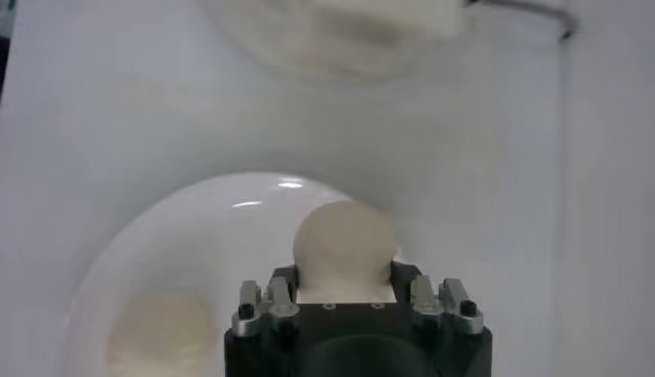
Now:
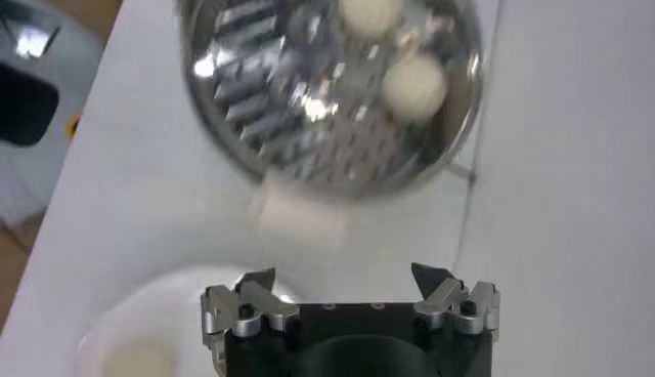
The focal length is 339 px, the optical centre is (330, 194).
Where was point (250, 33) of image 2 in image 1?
out of view
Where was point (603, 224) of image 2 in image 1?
out of view
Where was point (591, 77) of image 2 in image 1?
out of view
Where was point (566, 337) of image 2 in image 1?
out of view
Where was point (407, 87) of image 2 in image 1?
out of view
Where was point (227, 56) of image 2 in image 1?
out of view
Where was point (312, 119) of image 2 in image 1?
out of view
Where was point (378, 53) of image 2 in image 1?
out of view
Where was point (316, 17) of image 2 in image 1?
out of view
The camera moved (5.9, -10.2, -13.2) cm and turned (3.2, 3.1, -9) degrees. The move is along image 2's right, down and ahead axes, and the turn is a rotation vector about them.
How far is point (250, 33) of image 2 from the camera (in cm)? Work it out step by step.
Match in image 1: out of view, so can't triangulate
Depth: about 34.4 cm
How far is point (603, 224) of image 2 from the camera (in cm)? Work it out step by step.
Match in image 1: out of view, so can't triangulate
Depth: about 49.3 cm
